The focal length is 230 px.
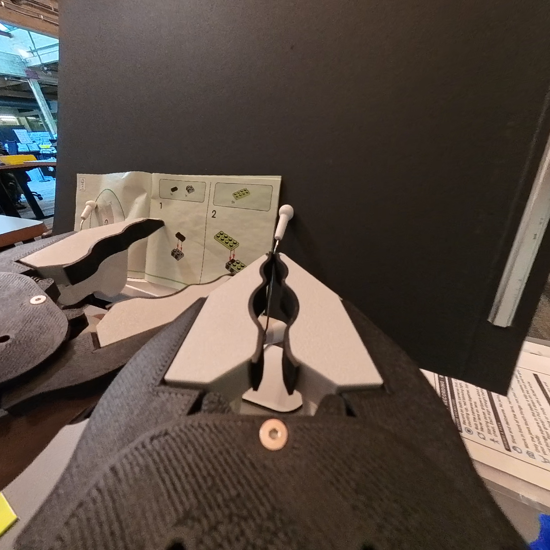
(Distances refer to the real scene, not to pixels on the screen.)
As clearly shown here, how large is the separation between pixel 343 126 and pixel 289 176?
4.4cm

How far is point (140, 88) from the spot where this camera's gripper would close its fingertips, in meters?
0.210

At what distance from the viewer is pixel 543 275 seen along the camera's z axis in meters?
0.111

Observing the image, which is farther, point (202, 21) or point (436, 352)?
point (202, 21)

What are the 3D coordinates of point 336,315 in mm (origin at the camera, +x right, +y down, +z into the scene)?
(23, 15, 86)

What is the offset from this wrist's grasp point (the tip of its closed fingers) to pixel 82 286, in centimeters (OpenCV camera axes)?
(-13.5, 2.3, 0.9)

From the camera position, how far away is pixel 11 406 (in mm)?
86

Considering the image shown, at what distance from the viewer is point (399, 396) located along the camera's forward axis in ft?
0.199

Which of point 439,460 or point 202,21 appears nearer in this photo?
point 439,460

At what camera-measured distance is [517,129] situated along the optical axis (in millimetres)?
110

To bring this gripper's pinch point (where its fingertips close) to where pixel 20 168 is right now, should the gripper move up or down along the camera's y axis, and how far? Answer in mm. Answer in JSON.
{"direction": "up", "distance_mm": 1169}

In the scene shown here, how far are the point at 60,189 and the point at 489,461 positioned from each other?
53.9cm

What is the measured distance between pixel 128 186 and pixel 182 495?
25.5 centimetres

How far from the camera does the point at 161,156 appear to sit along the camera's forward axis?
0.209 meters

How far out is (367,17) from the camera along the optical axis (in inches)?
5.20

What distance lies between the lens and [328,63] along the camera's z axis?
143mm

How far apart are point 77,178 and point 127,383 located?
0.306 m

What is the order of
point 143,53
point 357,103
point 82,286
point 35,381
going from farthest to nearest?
point 143,53 > point 82,286 > point 357,103 > point 35,381

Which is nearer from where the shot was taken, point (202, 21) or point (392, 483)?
point (392, 483)

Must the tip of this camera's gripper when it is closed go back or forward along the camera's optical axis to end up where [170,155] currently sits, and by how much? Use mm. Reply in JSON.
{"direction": "forward", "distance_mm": 52}

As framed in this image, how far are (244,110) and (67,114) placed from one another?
242mm

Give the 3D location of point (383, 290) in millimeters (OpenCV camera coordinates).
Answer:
(67, 10, 143)

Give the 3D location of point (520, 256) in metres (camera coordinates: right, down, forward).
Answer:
(0.121, -0.009, 0.113)

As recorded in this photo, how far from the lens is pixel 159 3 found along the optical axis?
0.643 ft

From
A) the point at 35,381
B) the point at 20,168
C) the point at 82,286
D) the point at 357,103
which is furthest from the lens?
the point at 20,168

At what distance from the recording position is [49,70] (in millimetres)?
4813
